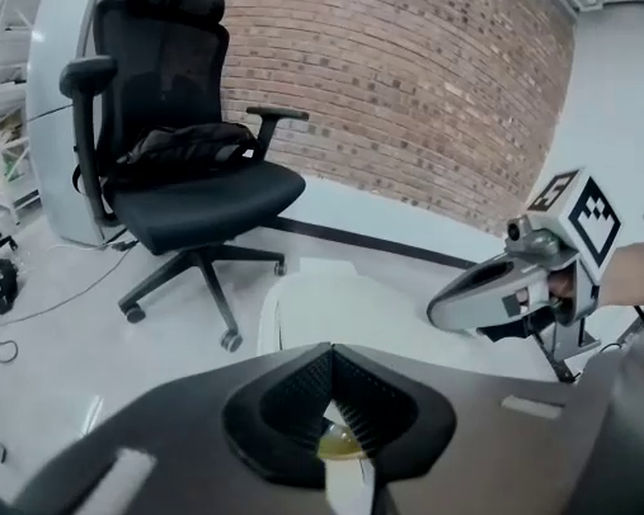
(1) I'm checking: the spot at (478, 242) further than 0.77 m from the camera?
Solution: Yes.
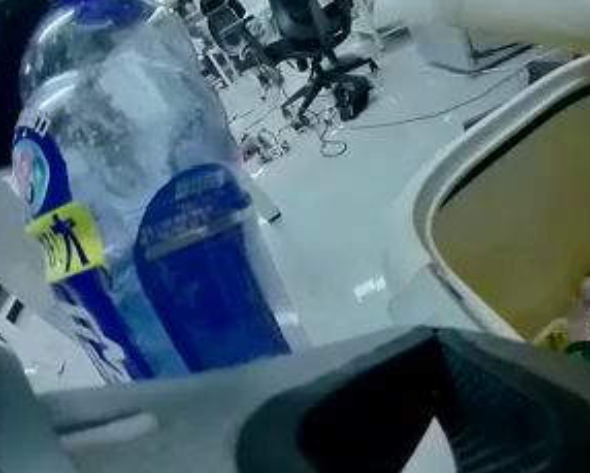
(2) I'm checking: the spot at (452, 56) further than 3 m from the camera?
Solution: No.
